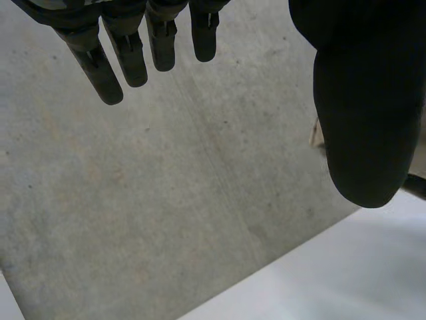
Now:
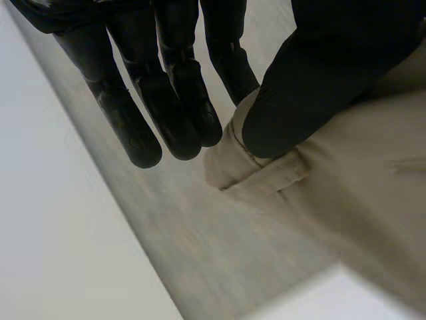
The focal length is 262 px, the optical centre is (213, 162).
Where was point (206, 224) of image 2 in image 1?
[89, 271]
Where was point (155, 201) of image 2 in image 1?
[39, 247]
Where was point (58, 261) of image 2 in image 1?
out of view
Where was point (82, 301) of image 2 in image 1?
out of view
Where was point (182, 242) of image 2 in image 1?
[61, 288]
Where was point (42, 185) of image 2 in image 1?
out of view
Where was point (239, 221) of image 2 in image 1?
[121, 269]
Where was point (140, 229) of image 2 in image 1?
[15, 275]
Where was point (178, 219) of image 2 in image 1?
[61, 265]
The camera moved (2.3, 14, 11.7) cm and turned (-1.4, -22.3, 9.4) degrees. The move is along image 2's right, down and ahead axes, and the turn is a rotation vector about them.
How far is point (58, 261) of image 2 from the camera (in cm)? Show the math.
In image 1: out of view, so can't triangulate
Estimated depth ≈ 59.1 cm
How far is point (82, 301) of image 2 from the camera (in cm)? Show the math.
In image 1: out of view, so can't triangulate
Estimated depth ≈ 57.7 cm
